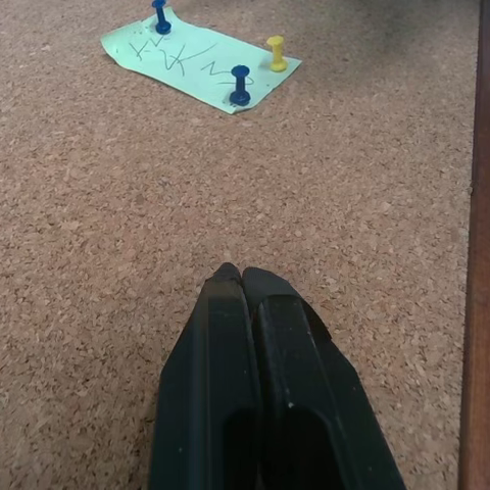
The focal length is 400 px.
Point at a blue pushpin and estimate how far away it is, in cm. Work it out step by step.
Location: (241, 97)
Opposite edges: (240, 65), (240, 105)
Apparent span = 105 − 65 = 40 px
Real span ≈ 1.4 cm
Depth = focal length × real span ÷ apparent span = 400 × 1.4 ÷ 40 = 14.0 cm
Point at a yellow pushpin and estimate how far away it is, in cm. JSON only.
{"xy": [275, 41], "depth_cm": 15.9}
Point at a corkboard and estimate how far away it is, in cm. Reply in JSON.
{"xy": [66, 196], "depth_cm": 12.2}
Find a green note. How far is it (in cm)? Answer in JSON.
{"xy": [193, 58], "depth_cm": 17.0}
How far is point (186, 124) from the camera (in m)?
0.144
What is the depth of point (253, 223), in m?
0.118
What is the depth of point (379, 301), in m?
0.103
